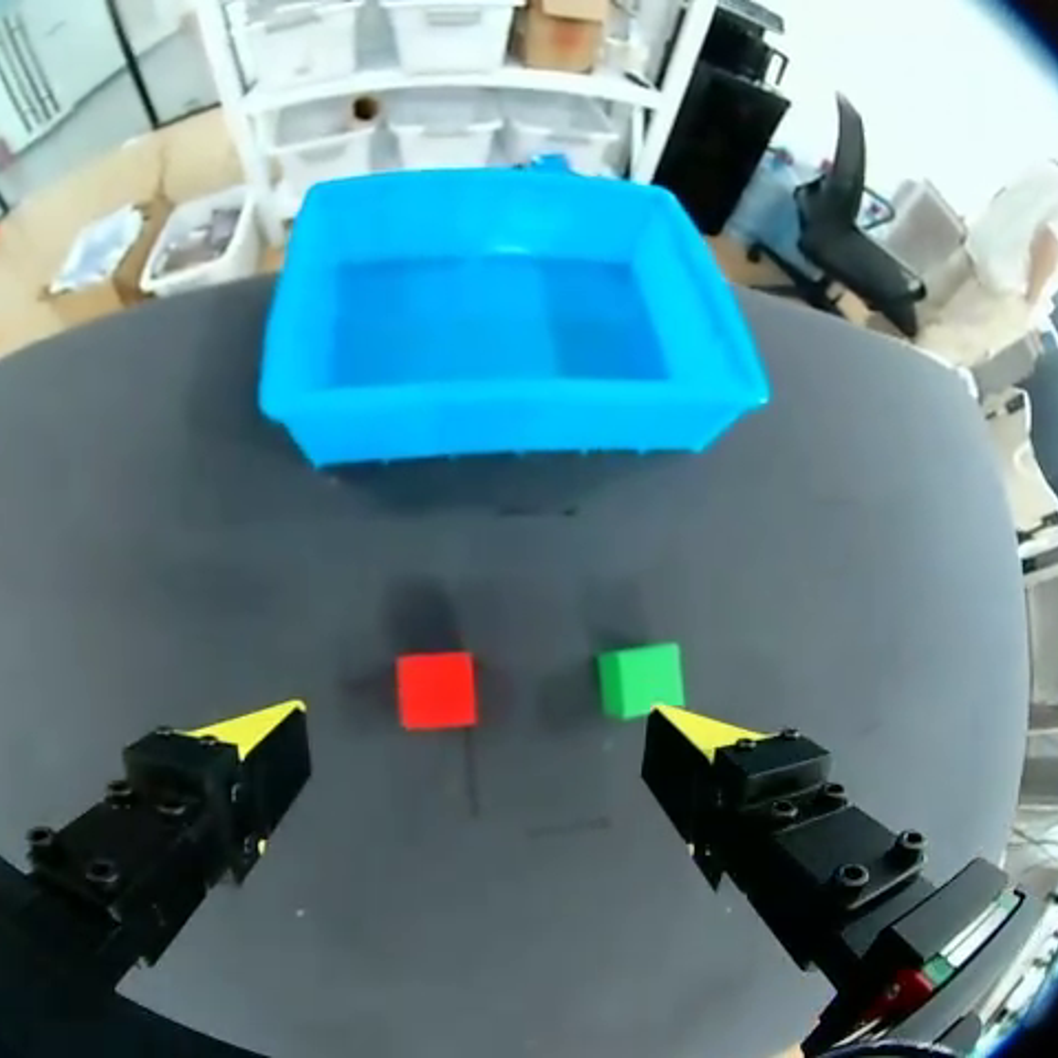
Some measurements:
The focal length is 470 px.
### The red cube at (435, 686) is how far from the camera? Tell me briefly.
About 18.4 centimetres.

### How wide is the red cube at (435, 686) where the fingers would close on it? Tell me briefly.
About 3.2 centimetres.

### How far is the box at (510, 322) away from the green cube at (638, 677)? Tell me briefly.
I'd say 21.2 centimetres.

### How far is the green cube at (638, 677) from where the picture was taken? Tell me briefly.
Approximately 19.0 centimetres.

